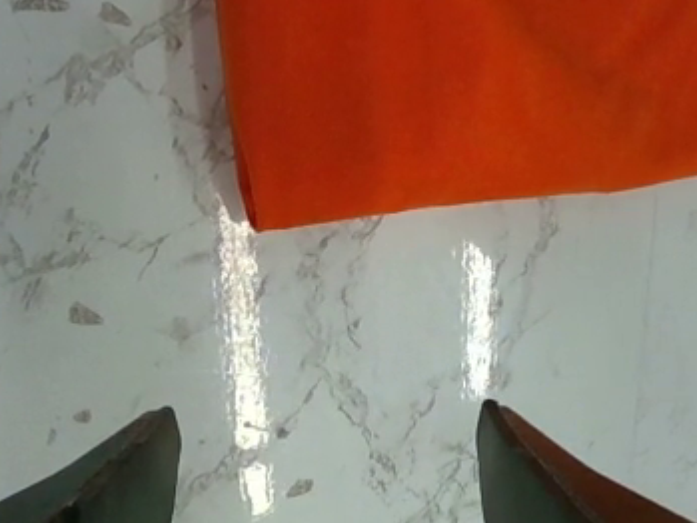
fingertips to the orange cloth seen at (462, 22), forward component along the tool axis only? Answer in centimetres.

Close to 14.1 centimetres.

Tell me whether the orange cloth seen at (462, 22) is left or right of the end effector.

Right for the orange cloth seen at (462, 22).

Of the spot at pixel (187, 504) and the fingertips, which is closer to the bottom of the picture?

The spot at pixel (187, 504) is nearer the bottom of the picture than the fingertips.

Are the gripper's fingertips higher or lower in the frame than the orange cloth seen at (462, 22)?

The gripper's fingertips are lower in the frame.

